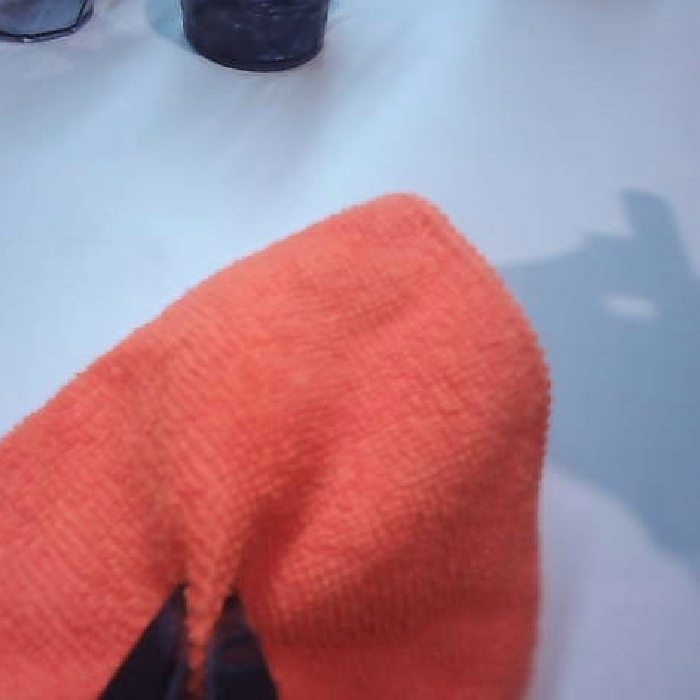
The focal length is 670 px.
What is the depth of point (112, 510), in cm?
11.9
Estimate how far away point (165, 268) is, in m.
0.243
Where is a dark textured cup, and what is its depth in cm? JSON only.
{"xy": [244, 27], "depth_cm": 31.3}
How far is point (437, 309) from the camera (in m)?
0.132
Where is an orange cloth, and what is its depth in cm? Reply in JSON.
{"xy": [312, 440], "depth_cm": 12.0}
